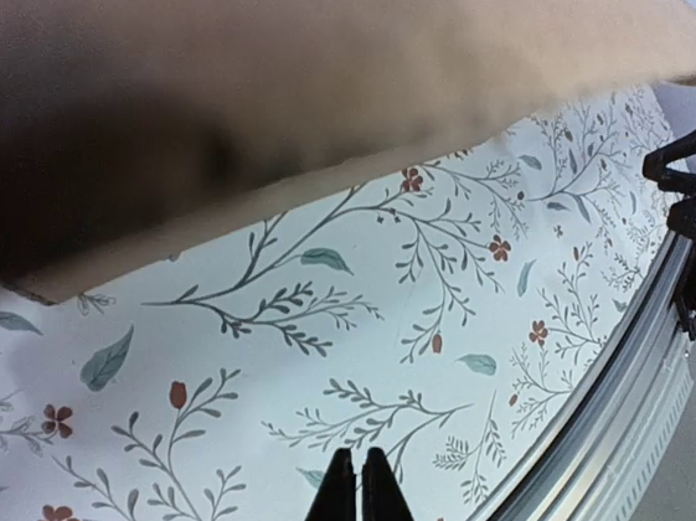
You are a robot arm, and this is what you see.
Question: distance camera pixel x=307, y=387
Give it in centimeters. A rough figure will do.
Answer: 19 centimeters

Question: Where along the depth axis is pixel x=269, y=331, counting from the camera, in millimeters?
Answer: 184 millimeters

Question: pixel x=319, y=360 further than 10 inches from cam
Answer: No

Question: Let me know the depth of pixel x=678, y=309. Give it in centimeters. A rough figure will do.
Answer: 37 centimeters

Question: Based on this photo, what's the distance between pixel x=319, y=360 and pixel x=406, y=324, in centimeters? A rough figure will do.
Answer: 5 centimeters

